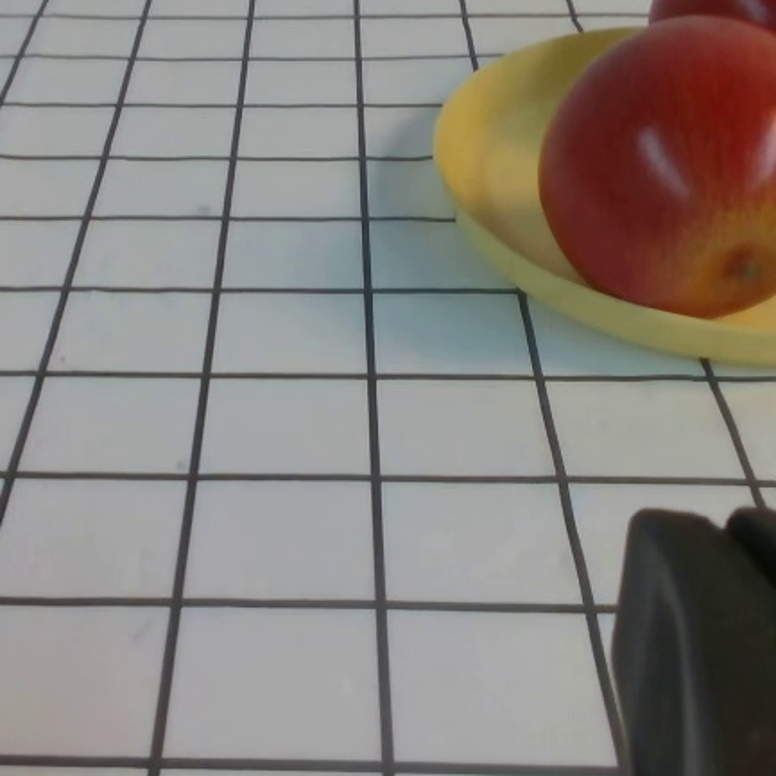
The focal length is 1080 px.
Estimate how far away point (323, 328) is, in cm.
32.6
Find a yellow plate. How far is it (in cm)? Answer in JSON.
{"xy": [491, 122], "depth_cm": 39.8}
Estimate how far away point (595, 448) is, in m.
0.287
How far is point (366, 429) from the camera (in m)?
0.294
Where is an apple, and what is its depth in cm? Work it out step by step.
Position in the image: (696, 158)
Endpoints: (664, 308), (726, 19)
Apparent span = sqrt((726 - 664)^2 + (308 - 19)^2) = 296 px
True span: about 7.8 cm
Depth = focal length * true span / apparent span = 1080 * 7.8 / 296 = 28.5 cm
